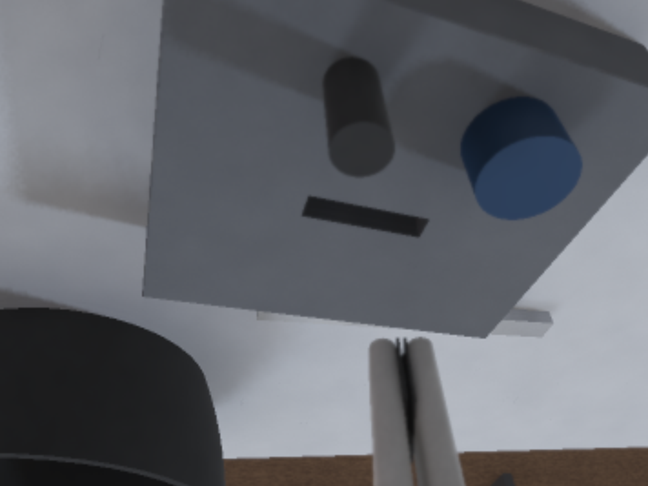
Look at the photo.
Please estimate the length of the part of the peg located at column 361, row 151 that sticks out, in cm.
2.6
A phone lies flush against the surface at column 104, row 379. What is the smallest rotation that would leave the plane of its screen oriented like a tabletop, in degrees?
78
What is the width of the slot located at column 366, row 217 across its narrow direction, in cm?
0.8
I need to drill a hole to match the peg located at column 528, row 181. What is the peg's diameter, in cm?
2.6
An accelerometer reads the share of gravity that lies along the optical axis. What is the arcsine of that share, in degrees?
44
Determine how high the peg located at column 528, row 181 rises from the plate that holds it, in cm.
1.7
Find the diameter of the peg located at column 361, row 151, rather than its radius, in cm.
1.3
